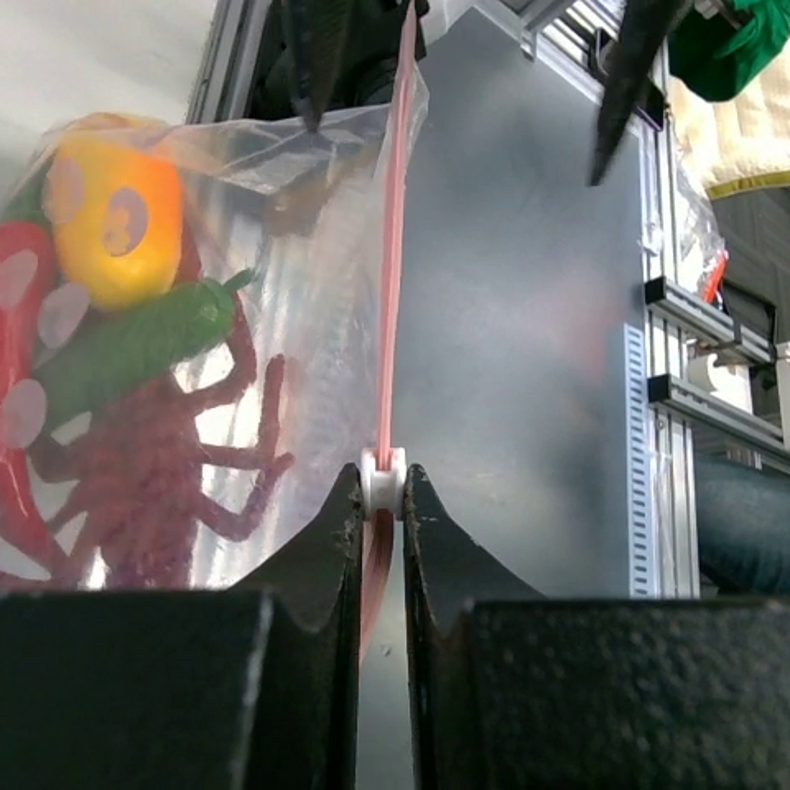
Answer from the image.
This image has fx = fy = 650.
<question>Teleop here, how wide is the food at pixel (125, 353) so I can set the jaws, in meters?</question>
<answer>It measures about 0.030 m.</answer>
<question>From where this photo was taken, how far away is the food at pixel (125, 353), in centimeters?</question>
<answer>Close to 27.4 cm.</answer>
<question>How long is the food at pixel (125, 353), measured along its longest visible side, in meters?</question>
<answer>It's about 0.090 m long.</answer>
